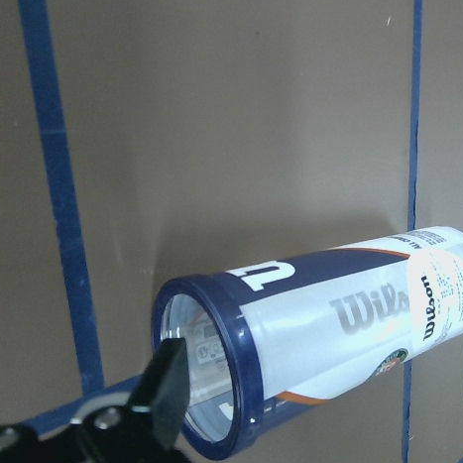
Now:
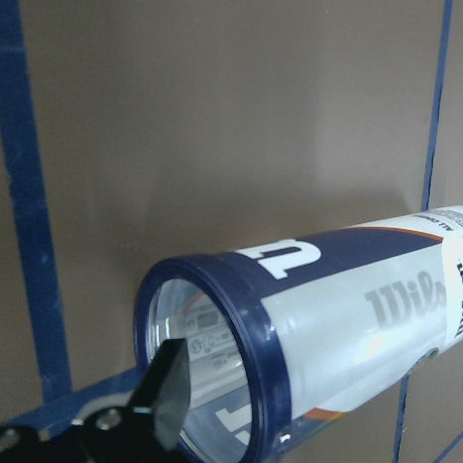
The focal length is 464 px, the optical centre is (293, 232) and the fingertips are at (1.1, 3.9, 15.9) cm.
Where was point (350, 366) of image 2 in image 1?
[315, 360]
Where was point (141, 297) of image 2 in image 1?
[155, 311]
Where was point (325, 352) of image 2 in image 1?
[293, 348]
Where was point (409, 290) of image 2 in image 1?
[372, 299]
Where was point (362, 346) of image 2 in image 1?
[326, 344]
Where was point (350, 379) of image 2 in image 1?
[316, 370]
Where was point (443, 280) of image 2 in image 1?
[406, 290]
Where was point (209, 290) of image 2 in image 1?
[201, 302]
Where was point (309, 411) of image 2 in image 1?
[280, 394]
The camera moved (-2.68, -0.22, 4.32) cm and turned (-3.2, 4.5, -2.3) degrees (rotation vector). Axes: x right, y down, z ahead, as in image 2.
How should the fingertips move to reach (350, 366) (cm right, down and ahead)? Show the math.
In image 1: (315, 360)
Lens distortion: small
Corrected for the turn = (315, 360) rotated by (3.2, -4.5, 2.3) degrees = (274, 333)
Disparity in x = 274 - 350 = -76 px
Pixels from centre = 274 - 293 = -19 px
Depth = (focal length × move right - pixels from centre × move ahead) / disparity = (464 × (-2.68) - (-19) × 4.32) / (-76) = (-1243.52 - (-82.08)) / (-76) = -1161.44 / (-76) = 15.3 cm
Right of the camera = (x - centre x) × depth / focal length = (350 - 293) × 15.3 / 464 = 1.9 cm
Down from the camera = (y - centre y) × depth / focal length = (366 - 232) × 15.3 / 464 = 4.4 cm
Offset = (right, down, depth) - fingertips = (1.9, 4.4, 15.3) - (1.1, 3.9, 15.9) = (0.8, 0.5, -0.6) cm
Between the fingers? yes
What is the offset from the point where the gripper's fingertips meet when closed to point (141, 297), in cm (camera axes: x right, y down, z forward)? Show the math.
In image 1: (155, 311)
Lens distortion: small
Corrected for the turn = (155, 311) rotated by (3.2, -4.5, 2.3) degrees = (113, 280)
Disparity in x = 113 - 141 = -28 px
Pixels from centre = 113 - 293 = -180 px
Depth = (focal length × move right - pixels from centre × move ahead) / disparity = (464 × (-2.68) - (-180) × 4.32) / (-28) = (-1243.52 - (-777.6)) / (-28) = -465.92 / (-28) = 16.6 cm
Right of the camera = (x - centre x) × depth / focal length = (141 - 293) × 16.6 / 464 = -5.4 cm
Down from the camera = (y - centre y) × depth / focal length = (297 - 232) × 16.6 / 464 = 2.3 cm
Offset = (right, down, depth) - fingertips = (-5.4, 2.3, 16.6) - (1.1, 3.9, 15.9) = (-6.5, -1.6, 0.7) cm
Between the fingers? no
